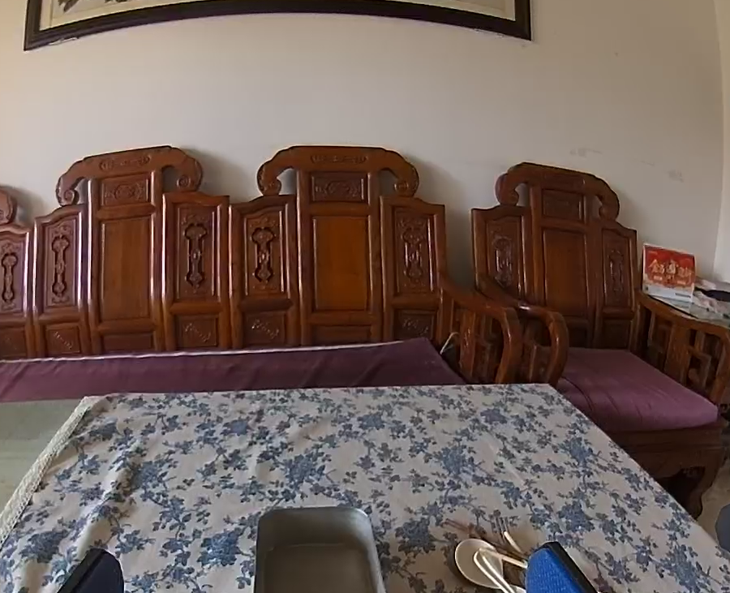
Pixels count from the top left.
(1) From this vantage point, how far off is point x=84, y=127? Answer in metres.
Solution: 1.496 metres
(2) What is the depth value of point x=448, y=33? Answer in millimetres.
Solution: 1619 millimetres
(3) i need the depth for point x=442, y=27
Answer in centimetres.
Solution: 161.1 centimetres
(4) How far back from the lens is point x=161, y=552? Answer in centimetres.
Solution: 48.5 centimetres
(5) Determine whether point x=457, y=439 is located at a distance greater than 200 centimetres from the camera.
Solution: No
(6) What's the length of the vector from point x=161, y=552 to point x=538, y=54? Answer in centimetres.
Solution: 193.4 centimetres
